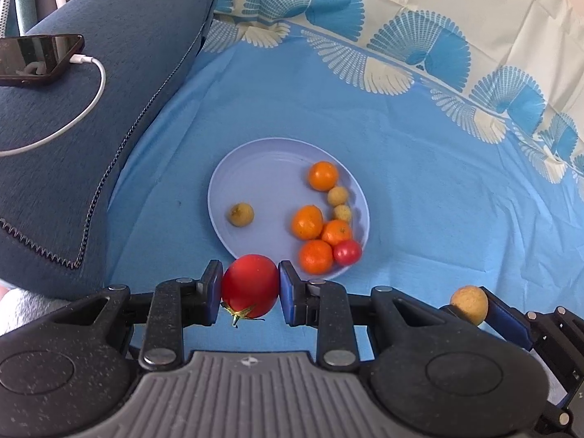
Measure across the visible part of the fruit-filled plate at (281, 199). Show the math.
Real size ~ 19.7 cm
Edges: (210, 181), (368, 230)
Apparent size = sqrt((368 - 210)**2 + (230 - 181)**2) = 165 px
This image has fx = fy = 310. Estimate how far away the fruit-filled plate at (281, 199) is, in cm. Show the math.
Distance from the camera = focal length * real size / apparent size = 310 * 19.7 / 165 = 37.0 cm
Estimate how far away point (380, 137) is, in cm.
47.0
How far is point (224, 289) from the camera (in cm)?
13.0
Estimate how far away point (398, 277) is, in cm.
34.1
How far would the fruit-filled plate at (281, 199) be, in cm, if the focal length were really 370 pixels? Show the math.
Distance from the camera = focal length * real size / apparent size = 370 * 19.7 / 165 = 44.2 cm
